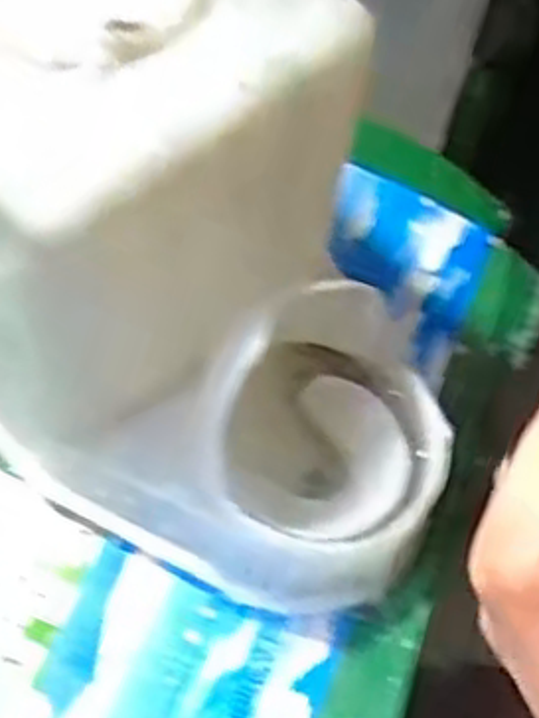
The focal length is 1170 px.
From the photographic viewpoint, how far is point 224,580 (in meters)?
0.42

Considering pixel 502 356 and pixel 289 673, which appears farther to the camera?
pixel 502 356

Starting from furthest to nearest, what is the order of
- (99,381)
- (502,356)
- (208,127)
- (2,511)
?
(502,356)
(2,511)
(99,381)
(208,127)

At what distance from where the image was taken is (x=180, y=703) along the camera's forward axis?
40.7 cm

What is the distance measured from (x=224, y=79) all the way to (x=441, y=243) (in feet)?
0.74

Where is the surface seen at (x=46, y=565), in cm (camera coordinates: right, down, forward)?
(-8.1, 7.5, 42.6)

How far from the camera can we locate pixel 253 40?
34.6cm

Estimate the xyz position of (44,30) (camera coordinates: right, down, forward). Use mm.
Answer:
(-63, -92, 340)

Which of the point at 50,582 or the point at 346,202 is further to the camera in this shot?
the point at 346,202

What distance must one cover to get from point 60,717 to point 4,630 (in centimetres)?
3.7

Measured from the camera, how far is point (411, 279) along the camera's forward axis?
20.62 inches

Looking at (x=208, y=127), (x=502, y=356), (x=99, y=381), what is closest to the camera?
(x=208, y=127)

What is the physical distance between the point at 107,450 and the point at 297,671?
0.347ft

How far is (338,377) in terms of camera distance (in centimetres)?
44.6

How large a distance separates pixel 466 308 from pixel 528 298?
0.111ft

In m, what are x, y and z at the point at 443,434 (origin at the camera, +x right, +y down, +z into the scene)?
(0.060, 0.026, 0.401)

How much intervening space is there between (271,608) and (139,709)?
2.29 inches

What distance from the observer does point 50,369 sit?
384mm

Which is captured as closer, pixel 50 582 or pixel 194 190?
pixel 194 190

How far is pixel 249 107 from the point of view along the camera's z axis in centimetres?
32.8

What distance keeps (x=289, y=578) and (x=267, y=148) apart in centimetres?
15.3

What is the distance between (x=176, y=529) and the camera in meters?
0.41

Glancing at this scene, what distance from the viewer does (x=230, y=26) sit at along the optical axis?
350 mm
